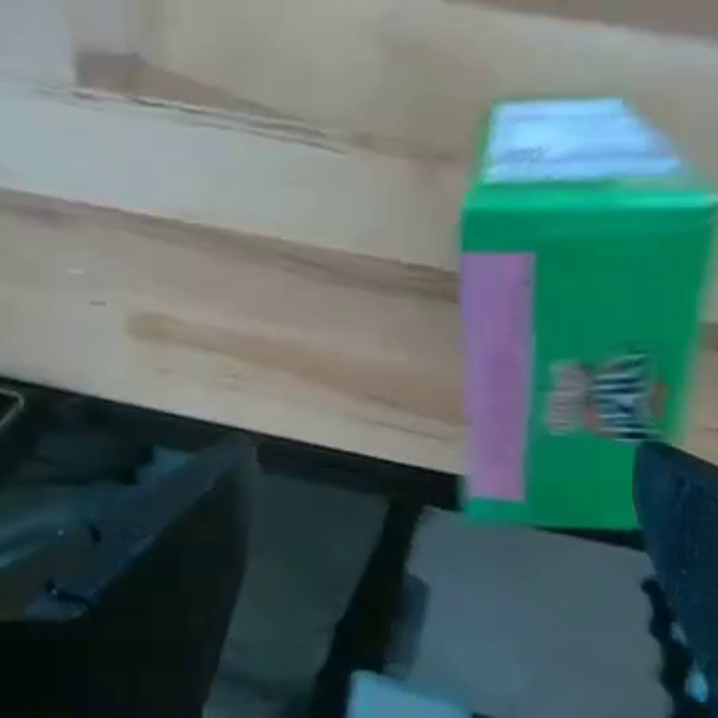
- The green cereal box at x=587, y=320: lateral and vertical shift needed to align the TCP? Measure in mm. No need to be exact. Say it as you would aloud.
- Twenty-three millimetres to the right, then twenty-three millimetres up.
- Forward distance along the tool axis, fingertips to the green cereal box? Measure in mm. No need to be exact. Say it as you would aloud.
- Ten millimetres.
